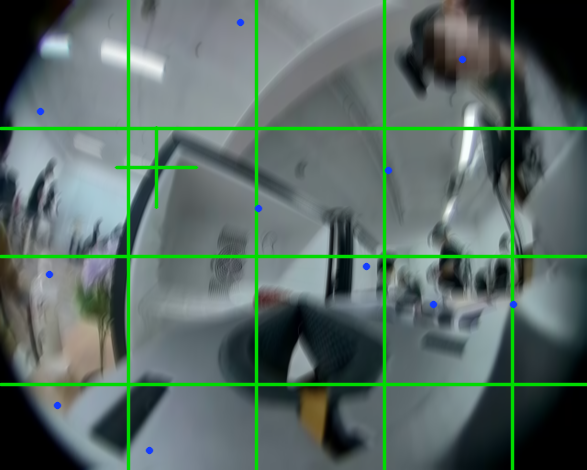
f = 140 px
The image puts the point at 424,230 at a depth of 418.5 cm.
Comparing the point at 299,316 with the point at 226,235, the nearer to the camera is the point at 299,316.
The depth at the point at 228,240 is 38.3 cm.
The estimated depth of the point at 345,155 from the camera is 257.8 cm.
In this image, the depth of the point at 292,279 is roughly 41.2 cm.
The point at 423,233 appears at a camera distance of 419.8 cm.
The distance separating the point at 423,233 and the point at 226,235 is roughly 639.8 cm.
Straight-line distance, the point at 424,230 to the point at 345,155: 450.2 cm.
